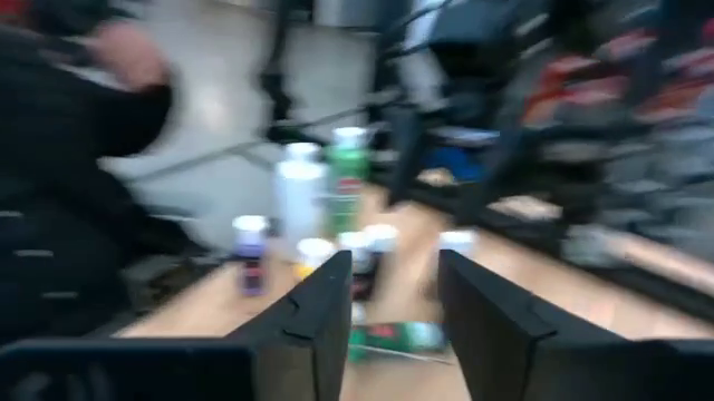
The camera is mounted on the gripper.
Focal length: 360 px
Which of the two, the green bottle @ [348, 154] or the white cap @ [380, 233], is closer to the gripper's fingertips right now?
the white cap
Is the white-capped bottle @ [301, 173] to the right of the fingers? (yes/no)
no
